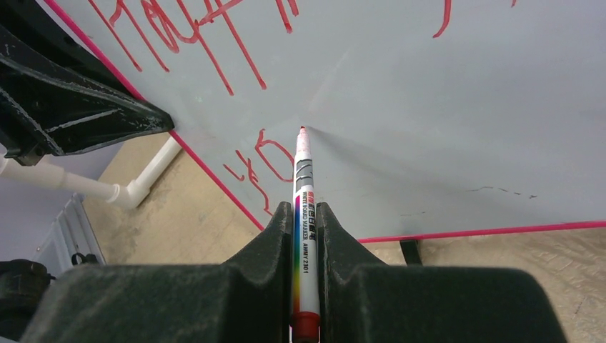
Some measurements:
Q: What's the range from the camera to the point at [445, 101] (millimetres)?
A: 173 millimetres.
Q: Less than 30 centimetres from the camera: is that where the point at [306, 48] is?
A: Yes.
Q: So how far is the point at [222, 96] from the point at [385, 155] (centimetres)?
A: 12 centimetres.
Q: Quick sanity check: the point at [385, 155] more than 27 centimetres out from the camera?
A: No.
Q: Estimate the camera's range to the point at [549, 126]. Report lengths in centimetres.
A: 17 centimetres.
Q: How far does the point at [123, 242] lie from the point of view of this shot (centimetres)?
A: 51 centimetres.
